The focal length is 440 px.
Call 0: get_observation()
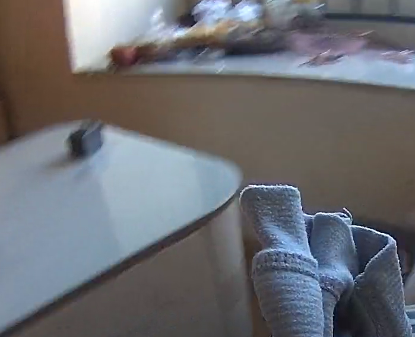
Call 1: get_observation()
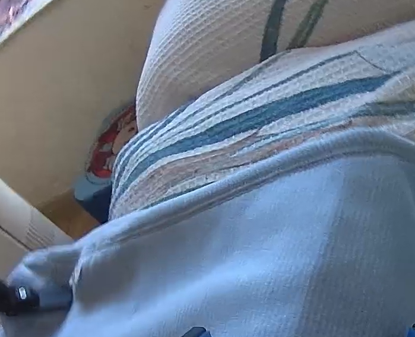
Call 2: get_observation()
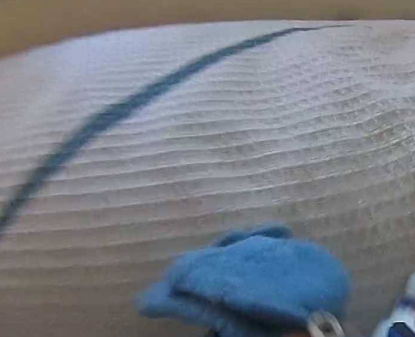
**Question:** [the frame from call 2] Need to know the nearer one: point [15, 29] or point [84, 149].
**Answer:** point [84, 149]

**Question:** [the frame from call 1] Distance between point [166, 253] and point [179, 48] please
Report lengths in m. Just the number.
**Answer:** 0.316

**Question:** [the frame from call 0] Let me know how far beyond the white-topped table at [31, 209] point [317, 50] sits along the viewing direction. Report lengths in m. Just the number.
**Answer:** 0.492

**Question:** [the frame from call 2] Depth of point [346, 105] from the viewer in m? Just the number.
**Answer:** 0.259

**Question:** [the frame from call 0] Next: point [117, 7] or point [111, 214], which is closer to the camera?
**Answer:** point [111, 214]

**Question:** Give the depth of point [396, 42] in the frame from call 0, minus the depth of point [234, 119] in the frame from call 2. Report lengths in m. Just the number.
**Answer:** 0.885

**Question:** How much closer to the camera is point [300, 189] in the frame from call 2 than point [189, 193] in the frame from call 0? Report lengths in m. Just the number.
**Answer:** 0.322

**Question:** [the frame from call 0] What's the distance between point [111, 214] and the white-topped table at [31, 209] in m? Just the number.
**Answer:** 0.140

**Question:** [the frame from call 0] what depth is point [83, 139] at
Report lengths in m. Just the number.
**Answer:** 0.740

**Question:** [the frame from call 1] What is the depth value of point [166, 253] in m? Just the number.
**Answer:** 0.218

